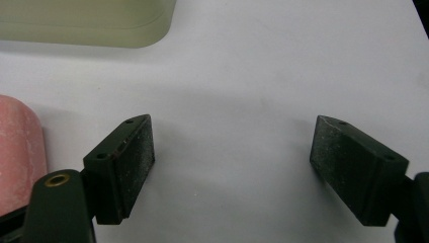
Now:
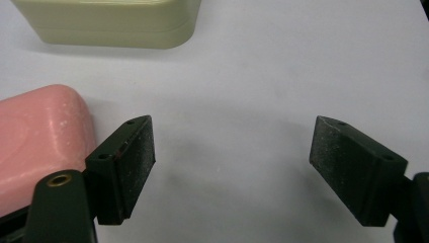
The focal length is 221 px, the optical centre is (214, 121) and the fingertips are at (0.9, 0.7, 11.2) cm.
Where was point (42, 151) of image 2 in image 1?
out of view
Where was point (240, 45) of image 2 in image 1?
[222, 44]
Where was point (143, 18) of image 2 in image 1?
[107, 12]
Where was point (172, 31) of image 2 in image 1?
[143, 28]
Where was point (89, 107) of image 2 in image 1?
[40, 119]
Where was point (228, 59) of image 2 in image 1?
[208, 60]
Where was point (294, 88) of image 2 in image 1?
[283, 93]
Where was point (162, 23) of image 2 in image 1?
[131, 18]
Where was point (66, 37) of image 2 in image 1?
[13, 33]
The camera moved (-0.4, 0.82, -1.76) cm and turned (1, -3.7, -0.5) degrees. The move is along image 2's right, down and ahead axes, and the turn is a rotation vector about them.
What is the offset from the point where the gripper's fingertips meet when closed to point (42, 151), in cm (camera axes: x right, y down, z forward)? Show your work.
Match in image 1: out of view, so can't triangulate
Depth: about 8.9 cm
Right of the camera = (x - centre x) * depth / focal length = (42 - 214) * 8.9 / 221 = -6.9 cm
Down from the camera = (y - centre y) * depth / focal length = (151 - 121) * 8.9 / 221 = 1.2 cm
Offset = (right, down, depth) - fingertips = (-6.9, 1.2, 8.9) - (0.9, 0.7, 11.2) = (-7.8, 0.5, -2.3) cm
Between the fingers? no
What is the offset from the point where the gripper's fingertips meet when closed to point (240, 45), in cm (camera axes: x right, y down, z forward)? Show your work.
Match in image 1: (222, 44)
Lens distortion: small
Without the rotation = (222, 44) rotated by (-1, 3.7, 0.5) degrees = (237, 48)
Disparity in x = 237 - 240 = -3 px, too small to triangulate
Depth: about 15.3 cm
Right of the camera = (x - centre x) * depth / focal length = (240 - 214) * 15.3 / 221 = 1.8 cm
Down from the camera = (y - centre y) * depth / focal length = (45 - 121) * 15.3 / 221 = -5.3 cm
Offset = (right, down, depth) - fingertips = (1.8, -5.3, 15.3) - (0.9, 0.7, 11.2) = (0.9, -6.0, 4.1) cm
Between the fingers? no
